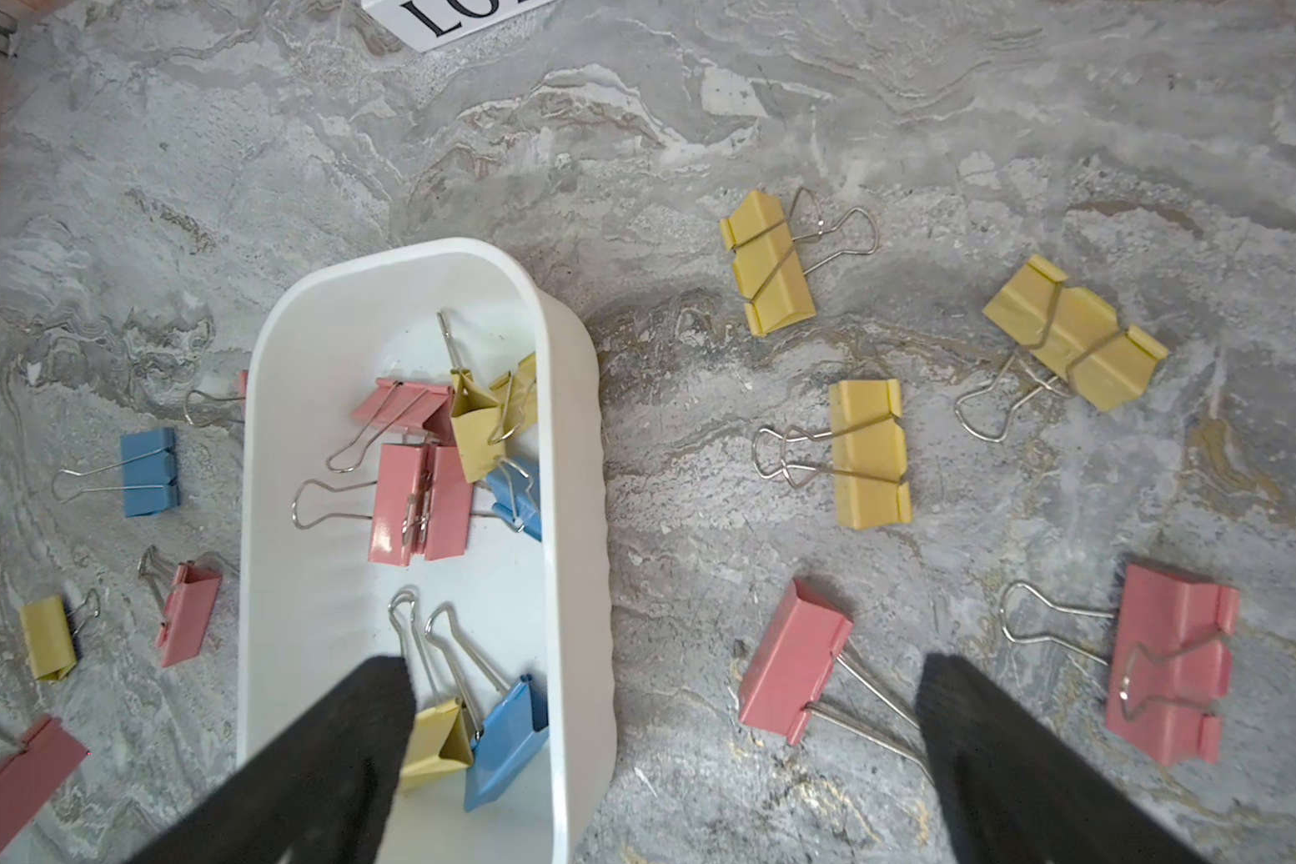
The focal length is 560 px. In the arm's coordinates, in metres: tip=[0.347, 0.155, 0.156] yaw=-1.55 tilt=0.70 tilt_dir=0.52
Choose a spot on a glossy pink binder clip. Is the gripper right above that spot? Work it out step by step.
Glossy pink binder clip: pixel (1177, 614)
Going straight down, the gripper lands at: (802, 547)
Offset right in the picture: about 0.115 m
Offset up in the picture: about -0.008 m
Picture right, in the arm's axes = (cos(yaw), sin(yaw)) = (cos(-1.55), sin(-1.55)) = (0.021, -1.000)
Picture up, in the arm's axes = (-sin(yaw), cos(yaw)) = (1.000, 0.021)
Move = offset right * picture right + offset up * picture up = 0.115 * (0.021, -1.000) + (-0.008) * (1.000, 0.021) = (-0.006, -0.115) m
New position = tip + move = (0.347, 0.155) + (-0.006, -0.115) = (0.341, 0.040) m
Length of the move = sqrt((-0.006)^2 + (-0.115)^2) = 0.115 m
Lined up (within 0.02 m)? 0.115 >= 0.02, so no
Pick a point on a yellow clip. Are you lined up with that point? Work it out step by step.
Yellow clip: pixel (1054, 315)
Going straight down, the gripper lands at: (802, 547)
Offset right in the picture: about 0.089 m
Offset up in the picture: about 0.080 m
Picture right, in the arm's axes = (cos(yaw), sin(yaw)) = (cos(-1.55), sin(-1.55)) = (0.021, -1.000)
Picture up, in the arm's axes = (-sin(yaw), cos(yaw)) = (1.000, 0.021)
Move = offset right * picture right + offset up * picture up = 0.089 * (0.021, -1.000) + 0.080 * (1.000, 0.021) = (0.082, -0.087) m
New position = tip + move = (0.347, 0.155) + (0.082, -0.087) = (0.429, 0.068) m
Length of the move = sqrt(0.082^2 + (-0.087)^2) = 0.120 m
Lined up (within 0.02 m)? 0.120 >= 0.02, so no
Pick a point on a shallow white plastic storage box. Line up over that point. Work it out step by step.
Shallow white plastic storage box: pixel (354, 325)
Going straight down, the gripper lands at: (802, 547)
Offset right in the picture: about -0.215 m
Offset up in the picture: about 0.093 m
Picture right, in the arm's axes = (cos(yaw), sin(yaw)) = (cos(-1.55), sin(-1.55)) = (0.021, -1.000)
Picture up, in the arm's axes = (-sin(yaw), cos(yaw)) = (1.000, 0.021)
Move = offset right * picture right + offset up * picture up = -0.215 * (0.021, -1.000) + 0.093 * (1.000, 0.021) = (0.088, 0.217) m
New position = tip + move = (0.347, 0.155) + (0.088, 0.217) = (0.435, 0.372) m
Length of the move = sqrt(0.088^2 + 0.217^2) = 0.234 m
Lined up before moving (within 0.02 m)? 0.234 >= 0.02, so no
